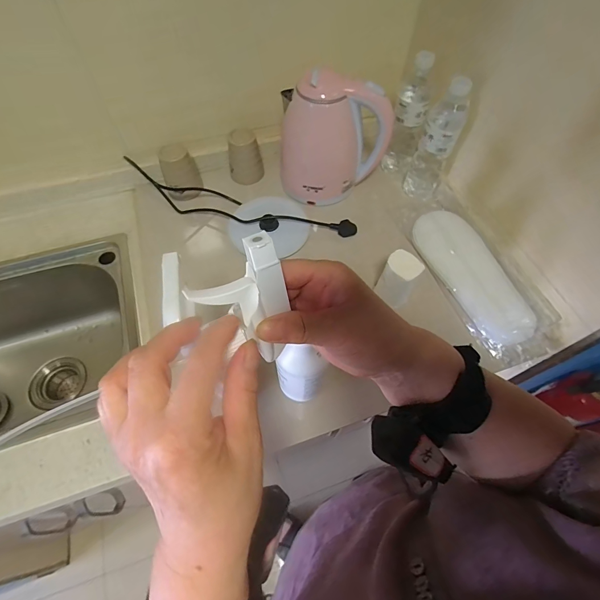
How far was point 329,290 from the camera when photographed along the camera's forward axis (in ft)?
0.721

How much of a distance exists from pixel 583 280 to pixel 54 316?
105.0 cm

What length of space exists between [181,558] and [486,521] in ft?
0.702

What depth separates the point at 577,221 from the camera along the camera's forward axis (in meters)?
0.483

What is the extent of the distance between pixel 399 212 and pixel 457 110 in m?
0.193

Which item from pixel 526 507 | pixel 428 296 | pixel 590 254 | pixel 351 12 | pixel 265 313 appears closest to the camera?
pixel 265 313

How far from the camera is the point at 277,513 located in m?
0.247

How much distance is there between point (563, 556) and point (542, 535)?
0.78 inches

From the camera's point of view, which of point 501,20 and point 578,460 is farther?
point 501,20

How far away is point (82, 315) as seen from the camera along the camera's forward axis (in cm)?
81.5

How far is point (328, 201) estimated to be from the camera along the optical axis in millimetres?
691

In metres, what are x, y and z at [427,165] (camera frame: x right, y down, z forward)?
(0.245, -0.258, 0.645)

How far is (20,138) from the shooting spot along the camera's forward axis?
0.704m

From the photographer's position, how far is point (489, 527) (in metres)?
0.241

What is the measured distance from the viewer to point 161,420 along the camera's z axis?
0.160 metres

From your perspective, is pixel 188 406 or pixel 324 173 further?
pixel 324 173

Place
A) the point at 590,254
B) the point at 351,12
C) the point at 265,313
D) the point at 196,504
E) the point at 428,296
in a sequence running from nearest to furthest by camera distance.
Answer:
the point at 196,504
the point at 265,313
the point at 590,254
the point at 428,296
the point at 351,12

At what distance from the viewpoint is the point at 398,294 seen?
551 millimetres

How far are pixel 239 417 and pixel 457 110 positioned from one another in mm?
599

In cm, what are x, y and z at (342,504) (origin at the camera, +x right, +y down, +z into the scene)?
(5.2, 24.8, 40.7)

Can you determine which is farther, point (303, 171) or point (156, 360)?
point (303, 171)

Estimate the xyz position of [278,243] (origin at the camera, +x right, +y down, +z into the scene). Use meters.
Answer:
(-0.042, -0.107, 0.641)

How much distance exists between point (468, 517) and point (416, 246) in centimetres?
46.1
